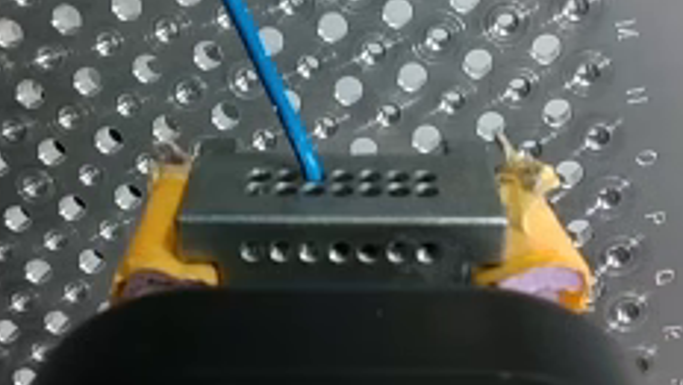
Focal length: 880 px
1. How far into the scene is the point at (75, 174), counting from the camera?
About 29.3 cm
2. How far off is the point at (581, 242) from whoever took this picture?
About 27.9 cm
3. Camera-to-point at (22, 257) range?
About 30.6 cm
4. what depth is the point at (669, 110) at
About 26.4 cm
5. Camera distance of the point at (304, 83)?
About 27.2 cm
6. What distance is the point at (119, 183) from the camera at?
About 29.2 cm
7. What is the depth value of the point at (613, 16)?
About 25.5 cm
